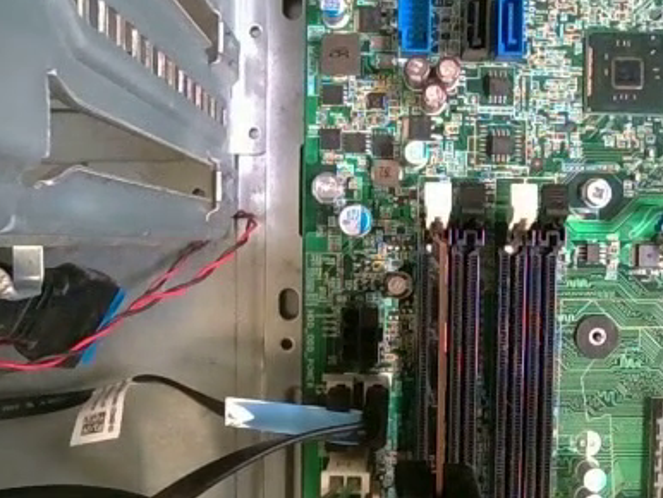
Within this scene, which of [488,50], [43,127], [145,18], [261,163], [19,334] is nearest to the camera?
[43,127]

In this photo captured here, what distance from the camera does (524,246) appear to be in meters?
0.172

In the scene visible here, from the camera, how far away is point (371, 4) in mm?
181

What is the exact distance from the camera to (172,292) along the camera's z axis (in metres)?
0.169

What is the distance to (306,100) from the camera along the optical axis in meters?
0.184

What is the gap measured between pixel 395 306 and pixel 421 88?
0.058 meters

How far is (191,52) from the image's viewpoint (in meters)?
0.148

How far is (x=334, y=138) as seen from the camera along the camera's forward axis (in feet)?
0.599

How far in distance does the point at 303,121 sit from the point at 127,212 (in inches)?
3.15

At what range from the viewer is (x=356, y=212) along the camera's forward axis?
17.9 cm

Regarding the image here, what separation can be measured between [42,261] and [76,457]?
9.0 centimetres

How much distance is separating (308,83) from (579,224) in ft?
0.270

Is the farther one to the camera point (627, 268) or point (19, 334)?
point (627, 268)

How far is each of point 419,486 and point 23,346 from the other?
3.64 inches

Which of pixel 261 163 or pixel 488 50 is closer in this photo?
pixel 488 50

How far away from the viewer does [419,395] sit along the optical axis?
0.175 metres

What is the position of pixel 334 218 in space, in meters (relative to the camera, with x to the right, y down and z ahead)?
(0.001, -0.008, 0.184)

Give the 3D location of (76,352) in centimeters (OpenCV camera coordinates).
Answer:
(-5.8, 2.4, 15.9)

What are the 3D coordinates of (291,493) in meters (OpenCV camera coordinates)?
(-0.012, 0.071, 0.194)

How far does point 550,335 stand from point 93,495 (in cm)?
12.2

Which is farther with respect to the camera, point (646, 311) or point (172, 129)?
point (646, 311)

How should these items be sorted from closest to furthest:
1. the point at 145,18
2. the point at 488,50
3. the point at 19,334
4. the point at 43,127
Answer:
the point at 43,127 → the point at 145,18 → the point at 19,334 → the point at 488,50

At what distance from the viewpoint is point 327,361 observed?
0.184m
